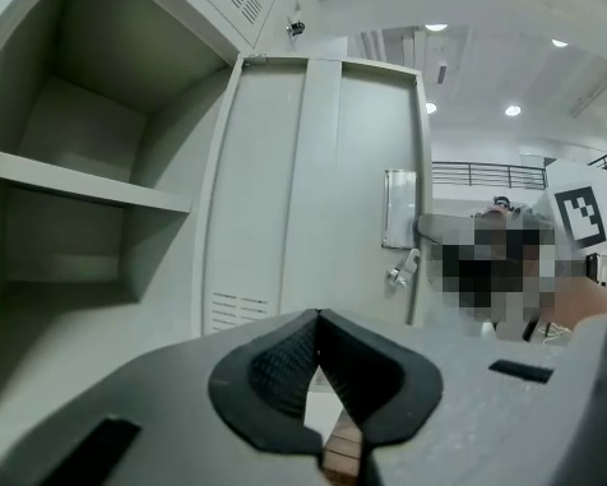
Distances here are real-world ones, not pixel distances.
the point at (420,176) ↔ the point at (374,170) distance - 5cm.
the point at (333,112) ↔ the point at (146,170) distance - 41cm.
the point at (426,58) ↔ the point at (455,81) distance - 105cm.
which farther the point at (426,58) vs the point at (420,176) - The point at (426,58).
